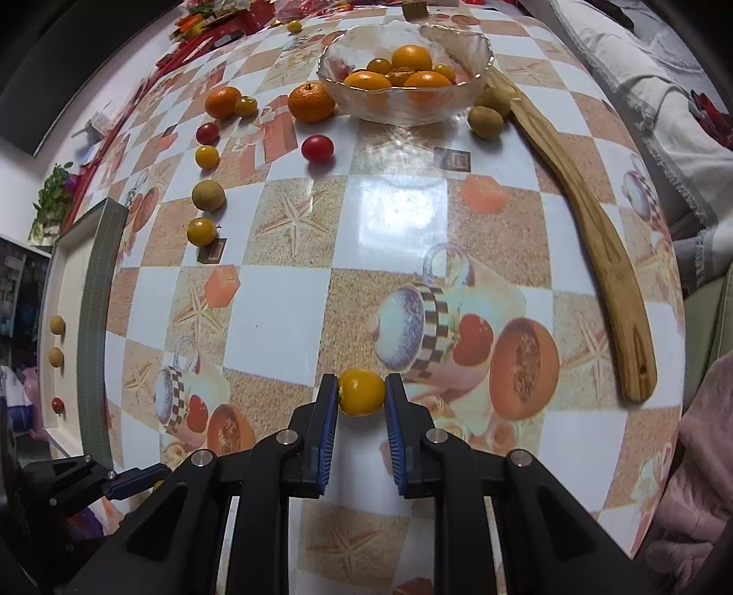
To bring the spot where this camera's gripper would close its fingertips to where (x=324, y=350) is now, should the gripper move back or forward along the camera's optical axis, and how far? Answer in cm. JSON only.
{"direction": "forward", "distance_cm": 1.9}

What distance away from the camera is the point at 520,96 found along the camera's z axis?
5.67 inches

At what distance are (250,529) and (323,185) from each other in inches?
7.10

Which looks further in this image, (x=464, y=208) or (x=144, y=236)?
(x=144, y=236)

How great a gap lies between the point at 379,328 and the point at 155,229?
0.736 ft

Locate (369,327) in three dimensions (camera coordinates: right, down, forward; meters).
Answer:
(0.005, 0.008, 0.145)

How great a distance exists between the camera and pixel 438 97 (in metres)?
0.122

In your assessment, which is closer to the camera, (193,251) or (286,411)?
(286,411)

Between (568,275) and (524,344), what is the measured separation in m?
0.050

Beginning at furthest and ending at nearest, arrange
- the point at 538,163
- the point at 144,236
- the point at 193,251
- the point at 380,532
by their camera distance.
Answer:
the point at 144,236, the point at 193,251, the point at 538,163, the point at 380,532

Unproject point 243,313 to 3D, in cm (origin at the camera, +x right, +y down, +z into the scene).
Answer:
(-7.1, 0.1, 16.3)

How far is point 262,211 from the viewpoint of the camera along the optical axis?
17.5 cm

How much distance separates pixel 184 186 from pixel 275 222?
12.6 centimetres

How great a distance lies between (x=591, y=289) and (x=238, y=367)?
0.708 feet

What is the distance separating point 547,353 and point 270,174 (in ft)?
0.698

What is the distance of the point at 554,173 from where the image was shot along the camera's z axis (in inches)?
5.49

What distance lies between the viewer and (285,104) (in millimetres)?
198

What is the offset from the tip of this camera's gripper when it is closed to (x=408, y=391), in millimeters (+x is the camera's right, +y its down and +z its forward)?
(23, 3, 6)

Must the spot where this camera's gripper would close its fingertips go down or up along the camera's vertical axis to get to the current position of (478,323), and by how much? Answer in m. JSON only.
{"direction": "up", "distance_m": 0.031}

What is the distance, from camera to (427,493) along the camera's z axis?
6.5 centimetres

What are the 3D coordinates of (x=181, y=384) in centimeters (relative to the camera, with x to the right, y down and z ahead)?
(-12.5, 5.1, 16.4)

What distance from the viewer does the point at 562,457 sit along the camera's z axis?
0.109m

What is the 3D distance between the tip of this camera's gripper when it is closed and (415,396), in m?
0.028

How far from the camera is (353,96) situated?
0.437 ft

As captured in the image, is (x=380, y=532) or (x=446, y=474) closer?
(x=446, y=474)

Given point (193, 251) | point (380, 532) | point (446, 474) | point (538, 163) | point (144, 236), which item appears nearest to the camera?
point (446, 474)

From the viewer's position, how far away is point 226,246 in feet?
0.579
